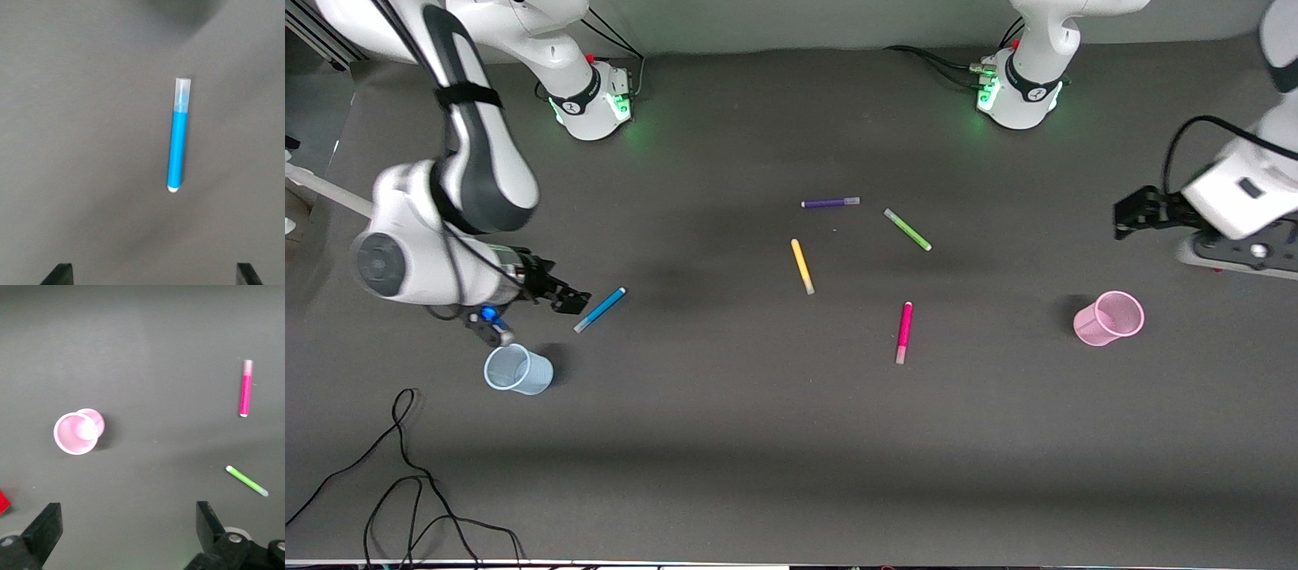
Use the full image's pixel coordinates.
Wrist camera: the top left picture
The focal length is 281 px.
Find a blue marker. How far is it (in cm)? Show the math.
Pixel: (178, 134)
Edges: (173, 192), (183, 78)
Size in the image = √((183 − 173)² + (192 − 78)²) = 114 px
Actual size ≈ 13.1 cm
Depth = focal length × actual size / size in the image = 281 × 13.1 / 114 = 32.3 cm
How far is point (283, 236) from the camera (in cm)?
40.6
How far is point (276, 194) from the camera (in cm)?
37.4
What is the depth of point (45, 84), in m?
0.28
